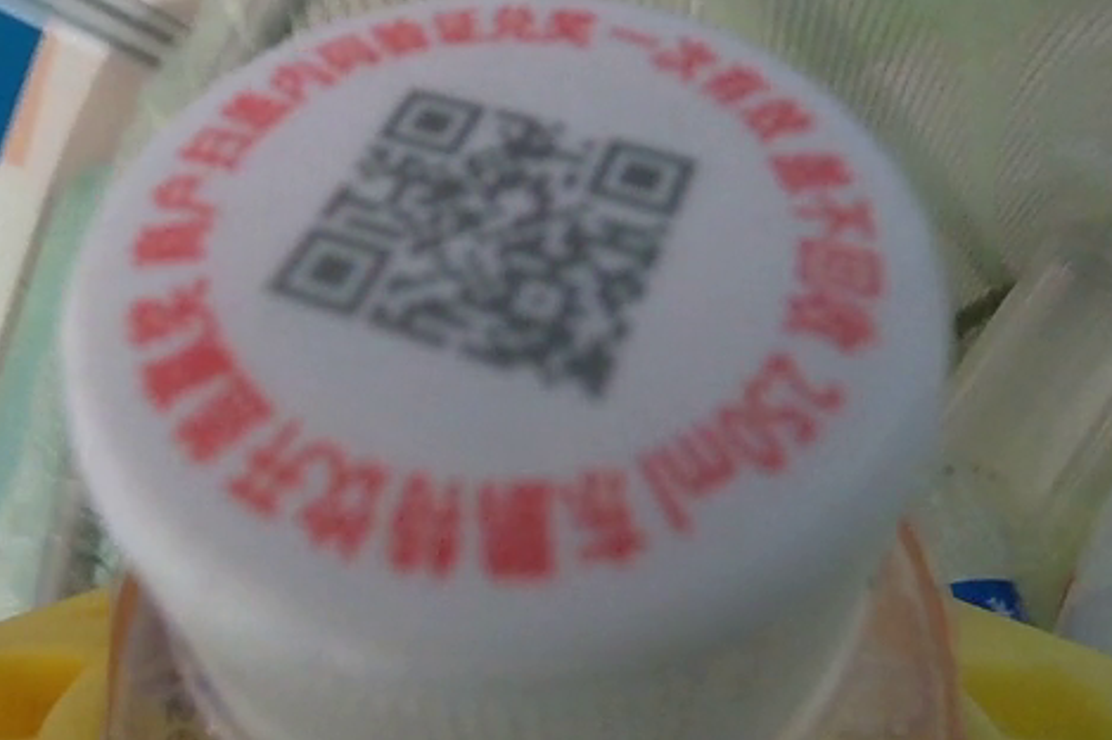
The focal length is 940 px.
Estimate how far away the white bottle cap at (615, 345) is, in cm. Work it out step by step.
True span ≈ 5.4 cm
Edges: (165, 613), (899, 177)
Apparent span = sqrt((899 - 165)^2 + (613 - 177)^2) = 854 px
Depth = focal length * true span / apparent span = 940 * 5.4 / 854 = 5.9 cm
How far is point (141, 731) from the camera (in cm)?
6.3
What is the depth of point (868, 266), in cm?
5.9
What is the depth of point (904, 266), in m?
0.06
